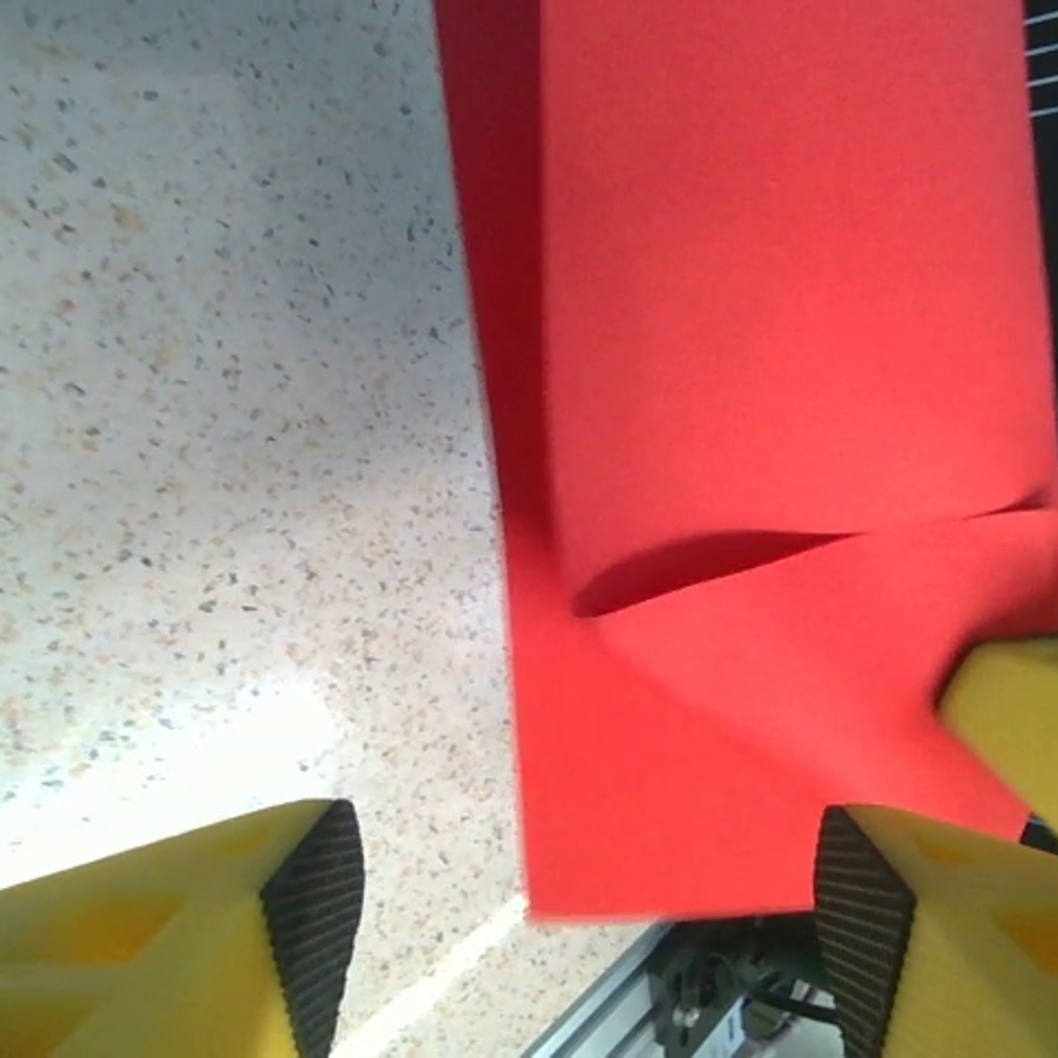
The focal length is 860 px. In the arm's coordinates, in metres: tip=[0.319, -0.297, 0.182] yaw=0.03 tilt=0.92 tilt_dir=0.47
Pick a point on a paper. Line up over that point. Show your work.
Paper: pixel (774, 309)
Spot straight below the gripper: (50, 611)
Error right in the image ≈ 0.045 m
Error up in the image ≈ 0.061 m
Image right, in the arm's axes = (cos(yaw), sin(yaw)) = (cos(0.03), sin(0.03)) = (1.000, 0.030)
Image up, in the arm's axes = (-sin(yaw), cos(yaw)) = (-0.030, 1.000)
Move = error right × image right + error up × image up = 0.045 × (1.000, 0.030) + 0.061 × (-0.030, 1.000) = (0.043, 0.062) m
Goal = tip + move = (0.319, -0.297) + (0.043, 0.062) = (0.362, -0.235) m
Distance to move = √(0.043² + 0.062²) = 0.075 m
Lined up before moving (within 0.02 m)? 0.075 ≥ 0.02, so no
